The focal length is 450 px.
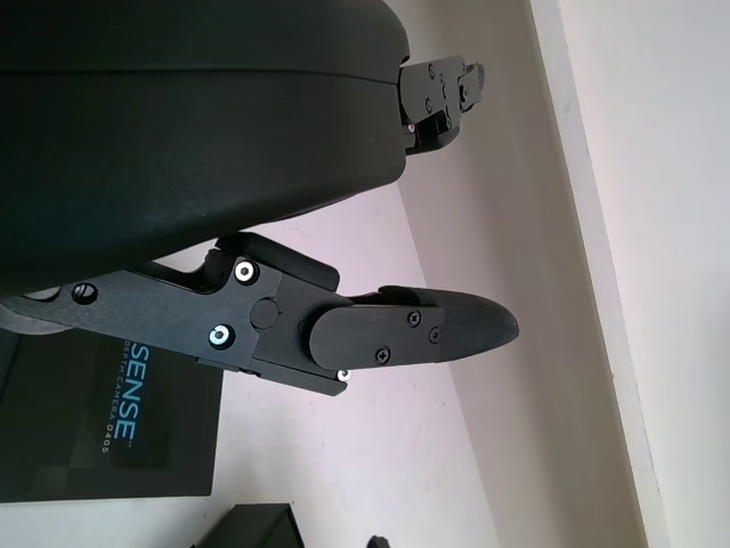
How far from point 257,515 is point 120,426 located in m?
0.10

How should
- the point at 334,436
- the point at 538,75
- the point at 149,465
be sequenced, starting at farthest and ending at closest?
1. the point at 538,75
2. the point at 334,436
3. the point at 149,465

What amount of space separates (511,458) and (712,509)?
0.815 feet

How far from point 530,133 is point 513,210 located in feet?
0.31

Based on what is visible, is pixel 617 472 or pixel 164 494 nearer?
pixel 164 494

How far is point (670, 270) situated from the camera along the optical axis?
51.4 centimetres

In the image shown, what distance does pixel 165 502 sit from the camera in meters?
0.20

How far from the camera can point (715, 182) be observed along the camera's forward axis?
1.551ft

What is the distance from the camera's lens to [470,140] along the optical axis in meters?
0.56

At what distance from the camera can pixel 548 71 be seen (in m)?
0.50

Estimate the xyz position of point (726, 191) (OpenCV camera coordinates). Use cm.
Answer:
(38.4, -8.4, 47.1)

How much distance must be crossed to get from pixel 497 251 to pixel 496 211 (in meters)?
0.05

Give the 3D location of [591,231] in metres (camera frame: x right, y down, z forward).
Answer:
(0.271, -0.046, 0.532)

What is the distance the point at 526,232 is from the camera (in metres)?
0.56

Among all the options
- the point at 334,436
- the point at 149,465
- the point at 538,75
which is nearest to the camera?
the point at 149,465

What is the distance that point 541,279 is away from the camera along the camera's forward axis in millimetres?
572

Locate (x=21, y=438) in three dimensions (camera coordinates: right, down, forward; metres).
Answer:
(-0.102, 0.050, 0.131)

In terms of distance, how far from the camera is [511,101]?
52.5 centimetres

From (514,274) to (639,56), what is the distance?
27.5cm

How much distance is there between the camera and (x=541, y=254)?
564mm

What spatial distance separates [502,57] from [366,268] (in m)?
0.30

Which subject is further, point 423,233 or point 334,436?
point 423,233
